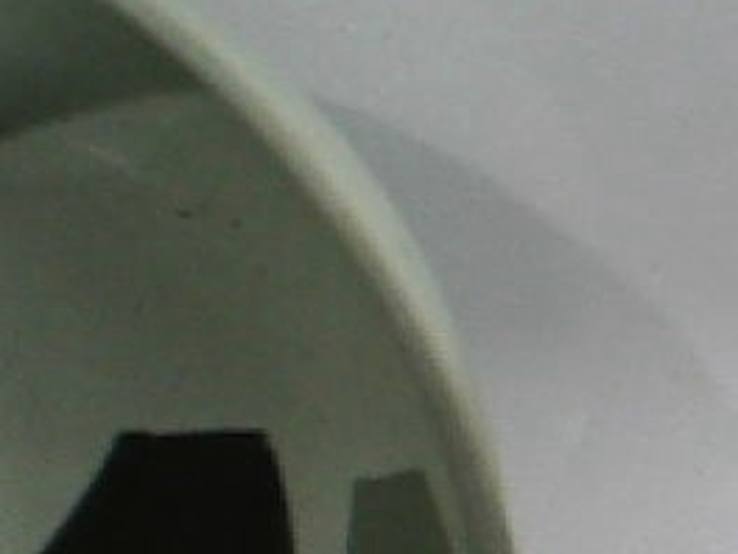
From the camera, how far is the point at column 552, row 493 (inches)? 6.7 in.
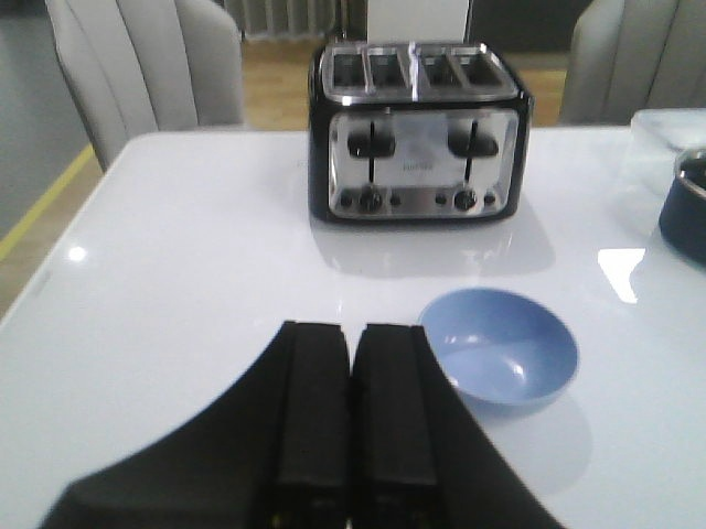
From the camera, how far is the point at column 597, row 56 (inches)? 61.8 in.
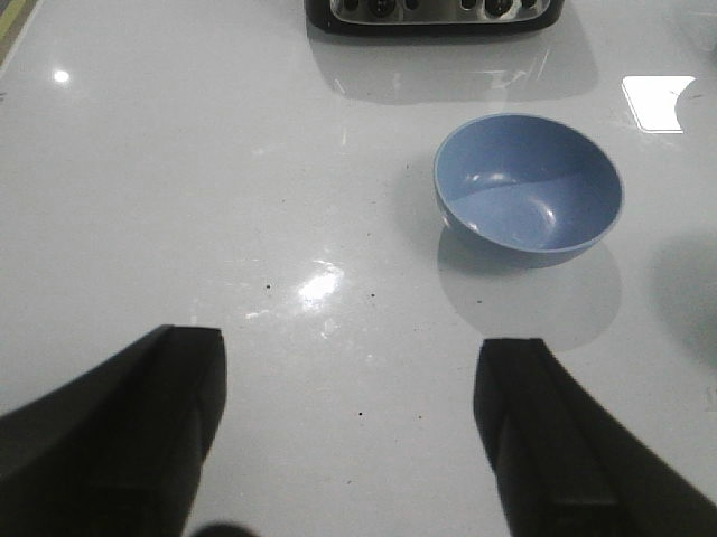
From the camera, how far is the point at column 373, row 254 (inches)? 16.7 in.
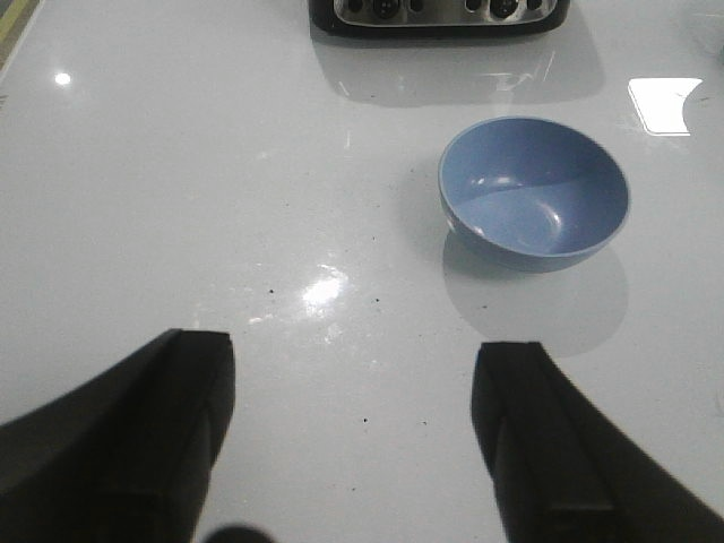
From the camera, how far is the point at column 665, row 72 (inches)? 21.7 in.
